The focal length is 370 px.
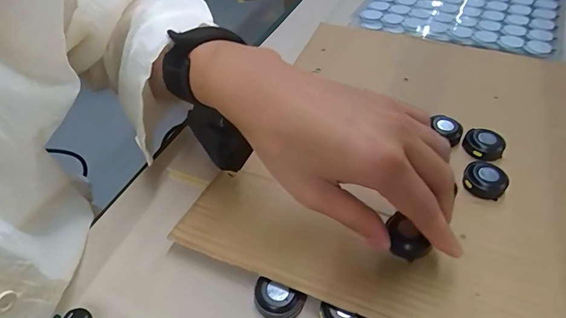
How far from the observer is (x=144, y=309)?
0.231 meters

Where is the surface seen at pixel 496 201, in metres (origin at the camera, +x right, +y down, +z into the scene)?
(0.159, 0.032, 0.275)

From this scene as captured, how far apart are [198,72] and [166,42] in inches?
1.22

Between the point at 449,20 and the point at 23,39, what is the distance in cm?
45.5

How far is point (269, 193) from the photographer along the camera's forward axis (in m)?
0.286

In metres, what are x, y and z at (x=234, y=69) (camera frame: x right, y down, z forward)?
(-0.028, -0.052, 0.215)

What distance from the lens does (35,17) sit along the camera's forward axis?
0.189 metres

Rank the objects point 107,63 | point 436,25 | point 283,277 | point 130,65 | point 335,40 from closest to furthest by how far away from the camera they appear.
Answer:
point 283,277 → point 130,65 → point 107,63 → point 436,25 → point 335,40

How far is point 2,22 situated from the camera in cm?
18.4

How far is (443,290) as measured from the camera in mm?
223

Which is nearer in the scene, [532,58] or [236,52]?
[236,52]

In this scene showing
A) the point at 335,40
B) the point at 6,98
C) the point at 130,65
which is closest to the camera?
the point at 6,98

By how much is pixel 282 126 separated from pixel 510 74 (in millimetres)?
366

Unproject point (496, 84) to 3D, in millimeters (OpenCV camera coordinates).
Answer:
(260, -91, 450)

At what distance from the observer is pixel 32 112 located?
0.666 ft

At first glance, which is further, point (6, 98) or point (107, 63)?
point (107, 63)

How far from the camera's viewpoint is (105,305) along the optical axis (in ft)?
0.753

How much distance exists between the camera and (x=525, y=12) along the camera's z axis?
0.465 meters

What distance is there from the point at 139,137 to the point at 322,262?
0.152m

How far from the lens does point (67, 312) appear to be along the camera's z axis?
8.87 inches

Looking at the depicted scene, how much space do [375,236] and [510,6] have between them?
42.1cm

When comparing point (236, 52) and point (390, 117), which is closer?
point (390, 117)

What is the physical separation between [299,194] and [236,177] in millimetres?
96
